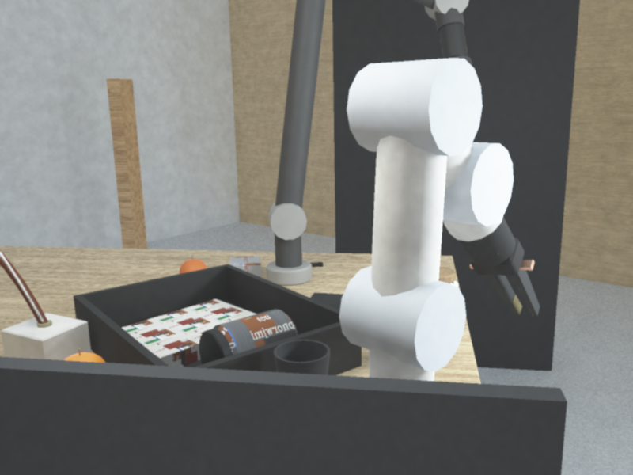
> So how far away from us is the spot at pixel [457, 261] in this picture? Use a full sentence.
The spot at pixel [457, 261] appears at a camera distance of 2.17 m.
> Need depth of the box at [248, 264] from the camera. Use a full sentence.
From the viewpoint of this photo, the box at [248, 264] is 1.36 m away.
> More than 0.91 m between the camera and the spot at pixel [361, 214]?
yes
